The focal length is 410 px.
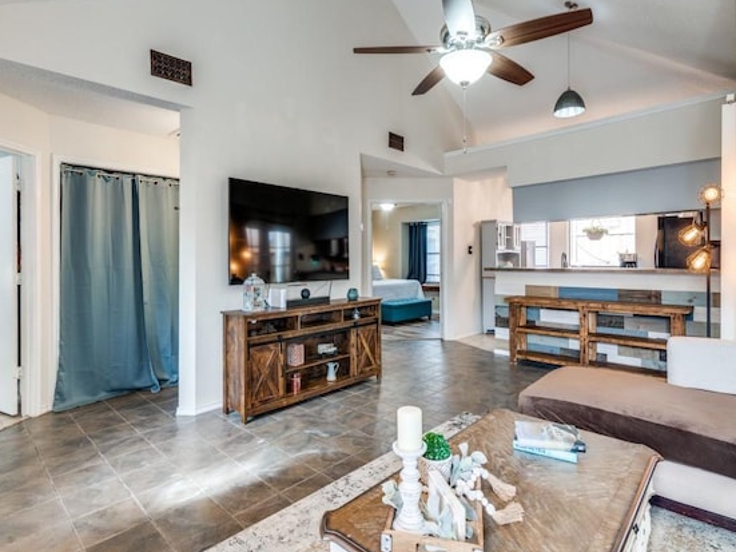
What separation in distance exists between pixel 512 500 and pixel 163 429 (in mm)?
2662

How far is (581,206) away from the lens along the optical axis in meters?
5.02

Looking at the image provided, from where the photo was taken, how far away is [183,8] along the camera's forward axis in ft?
10.6

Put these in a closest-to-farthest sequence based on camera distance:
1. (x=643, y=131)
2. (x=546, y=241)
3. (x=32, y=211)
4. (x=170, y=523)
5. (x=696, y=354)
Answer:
(x=170, y=523) < (x=696, y=354) < (x=32, y=211) < (x=643, y=131) < (x=546, y=241)

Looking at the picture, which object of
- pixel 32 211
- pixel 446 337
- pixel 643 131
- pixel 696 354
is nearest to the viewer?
pixel 696 354

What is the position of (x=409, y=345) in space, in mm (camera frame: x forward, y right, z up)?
(6072, 624, -1036)

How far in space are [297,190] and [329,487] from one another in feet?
8.47

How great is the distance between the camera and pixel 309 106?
13.7 feet

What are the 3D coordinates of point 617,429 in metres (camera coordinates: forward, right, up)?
(2.10, 1.30, -0.80)

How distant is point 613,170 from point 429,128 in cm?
252

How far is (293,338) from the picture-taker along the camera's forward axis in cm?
363

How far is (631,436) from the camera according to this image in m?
2.06

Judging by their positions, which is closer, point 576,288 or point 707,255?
point 707,255

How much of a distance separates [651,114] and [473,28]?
10.4 ft

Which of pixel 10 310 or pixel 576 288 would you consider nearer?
pixel 10 310

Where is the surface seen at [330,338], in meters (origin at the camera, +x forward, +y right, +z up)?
(4.20, -0.38, -0.65)

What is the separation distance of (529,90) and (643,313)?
11.1 ft

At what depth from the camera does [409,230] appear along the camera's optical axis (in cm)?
1052

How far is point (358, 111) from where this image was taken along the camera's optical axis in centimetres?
474

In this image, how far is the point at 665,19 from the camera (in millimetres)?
3363

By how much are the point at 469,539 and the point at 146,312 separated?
3.84m

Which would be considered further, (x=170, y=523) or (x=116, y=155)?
(x=116, y=155)

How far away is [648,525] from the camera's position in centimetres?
157
